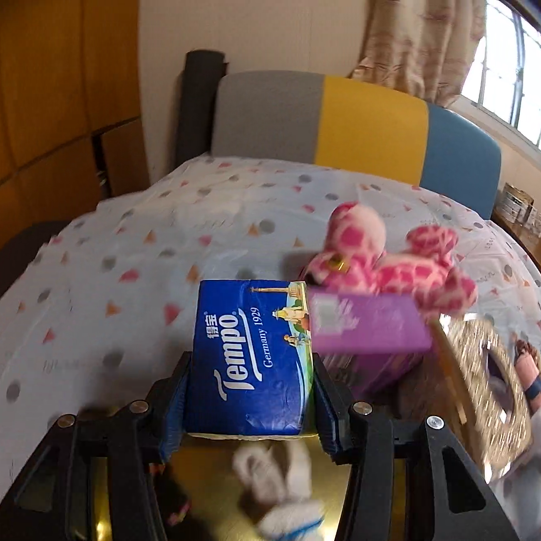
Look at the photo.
### Moving the pink spotted plush toward the blue Tempo tissue pack at 252,354: is that a move to the left or to the right in this view?
left

### To get to the pink spotted plush, does the blue Tempo tissue pack at 252,354 need to travel up or down in the frame?
up

### Camera-relative depth: does the purple tissue pack at 368,329 move closer or farther to get to the blue Tempo tissue pack at 252,354?
closer

### State whether the blue Tempo tissue pack at 252,354 lies to the right or left of the purple tissue pack at 368,329 as seen in the image.
left

### Is the width of the blue Tempo tissue pack at 252,354 too great for fingers that open to 80 mm? (Y/N)
N

### The purple tissue pack at 368,329 doesn't move, so does the pink spotted plush have to travel farther from the camera or closer to the camera to get to it?
closer

